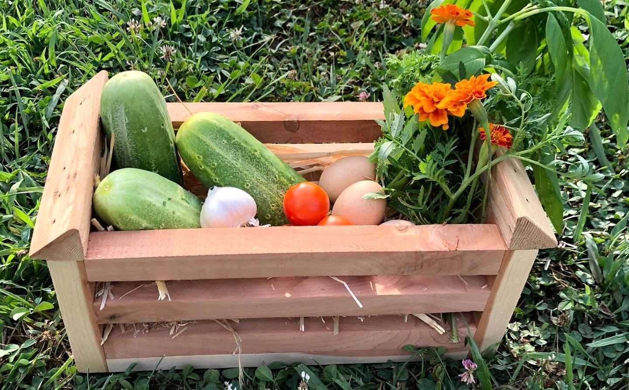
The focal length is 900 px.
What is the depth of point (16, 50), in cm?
119.4
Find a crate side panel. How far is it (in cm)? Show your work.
Pixel: (294, 253)
Edges: (86, 259), (501, 247)
Size in pixels = sqrt((501 - 86)^2 + (259 - 247)^2) = 415 px
Real size ≈ 38.2 cm
Distance = focal length * real size / size in pixels = 900 * 38.2 / 415 = 82.8 cm
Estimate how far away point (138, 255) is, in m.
0.810
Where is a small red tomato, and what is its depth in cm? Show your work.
Pixel: (305, 203)
Edges: (284, 207), (329, 200)
Size in pixels = sqrt((329 - 284)^2 + (207 - 200)^2) = 46 px
Real size ≈ 4.6 cm
Distance = focal length * real size / size in pixels = 900 * 4.6 / 46 = 90.0 cm
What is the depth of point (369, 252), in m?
0.826
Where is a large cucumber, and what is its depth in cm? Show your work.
Pixel: (235, 162)
Edges: (181, 125), (283, 198)
Size in pixels = sqrt((283 - 181)^2 + (198 - 125)^2) = 125 px
Real size ≈ 13.0 cm
Distance = focal length * real size / size in pixels = 900 * 13.0 / 125 = 93.6 cm
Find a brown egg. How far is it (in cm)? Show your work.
Pixel: (360, 205)
Edges: (334, 202), (386, 205)
Size in pixels = sqrt((386 - 334)^2 + (205 - 202)^2) = 52 px
Real size ≈ 5.3 cm
Distance = focal length * real size / size in pixels = 900 * 5.3 / 52 = 91.7 cm
